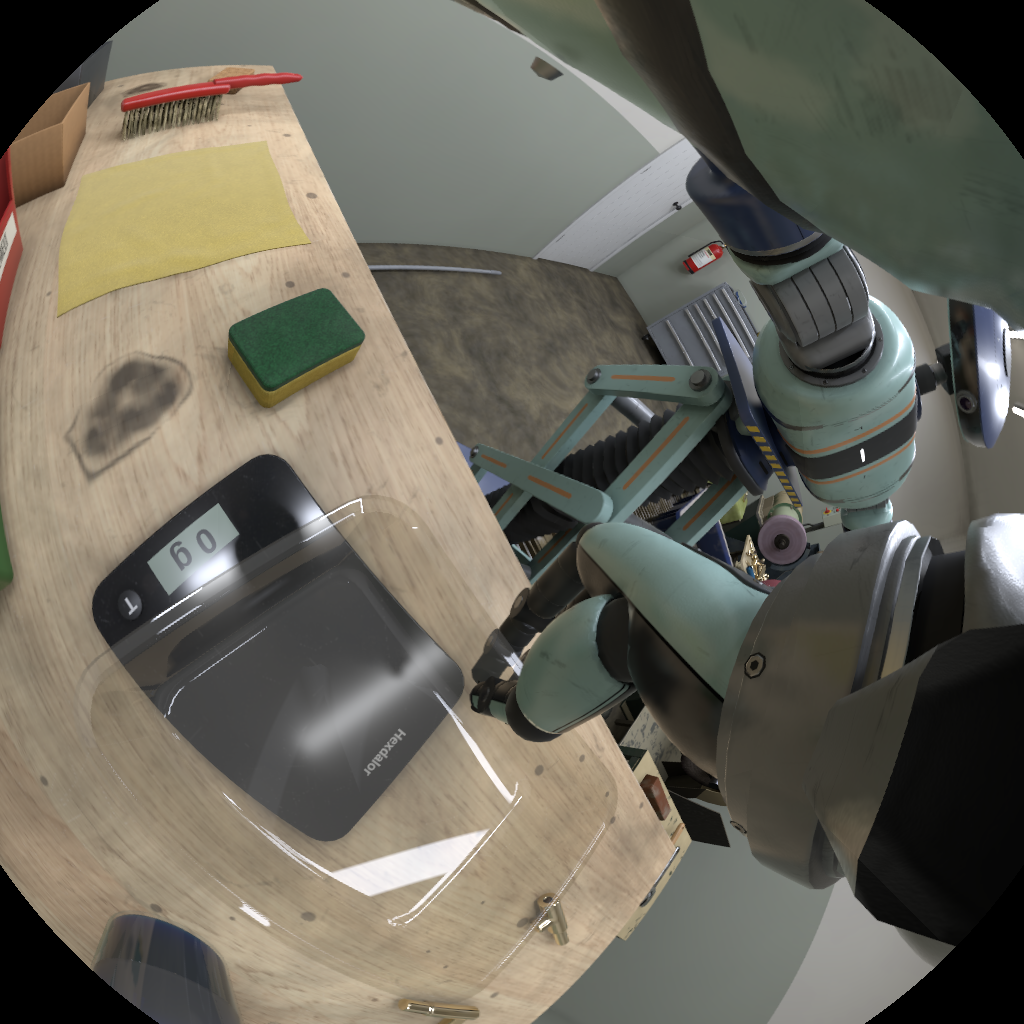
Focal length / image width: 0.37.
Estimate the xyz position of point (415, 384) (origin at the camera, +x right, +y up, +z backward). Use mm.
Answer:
(-86, 114, -314)

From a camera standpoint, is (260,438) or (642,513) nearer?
(260,438)

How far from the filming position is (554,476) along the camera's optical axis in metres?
0.617

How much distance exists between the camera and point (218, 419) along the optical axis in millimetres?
201

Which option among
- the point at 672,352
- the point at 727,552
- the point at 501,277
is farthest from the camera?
the point at 672,352

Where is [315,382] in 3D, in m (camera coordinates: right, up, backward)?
(-0.154, 0.102, -0.255)

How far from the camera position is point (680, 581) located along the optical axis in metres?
0.074

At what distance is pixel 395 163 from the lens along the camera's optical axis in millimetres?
988

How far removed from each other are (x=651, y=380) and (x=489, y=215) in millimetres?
1847

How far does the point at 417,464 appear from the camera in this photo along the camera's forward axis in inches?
11.69

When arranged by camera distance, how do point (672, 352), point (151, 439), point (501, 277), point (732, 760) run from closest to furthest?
point (732, 760) < point (151, 439) < point (501, 277) < point (672, 352)

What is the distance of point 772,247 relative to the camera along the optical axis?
0.563 ft

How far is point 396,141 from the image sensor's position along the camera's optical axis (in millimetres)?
872

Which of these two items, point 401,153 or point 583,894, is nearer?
point 583,894

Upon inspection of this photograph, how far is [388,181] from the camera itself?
107.4 centimetres

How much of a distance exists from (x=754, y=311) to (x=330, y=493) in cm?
369.2

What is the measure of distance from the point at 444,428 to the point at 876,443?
50.5 cm

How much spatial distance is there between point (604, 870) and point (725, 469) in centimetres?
58.7

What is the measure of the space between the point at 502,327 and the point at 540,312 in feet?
1.442

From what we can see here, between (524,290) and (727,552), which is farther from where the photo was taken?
(524,290)

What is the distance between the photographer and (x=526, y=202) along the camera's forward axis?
5.261 ft

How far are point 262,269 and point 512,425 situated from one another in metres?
1.473

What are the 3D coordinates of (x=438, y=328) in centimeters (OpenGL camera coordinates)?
(-33.6, 83.8, -155.0)
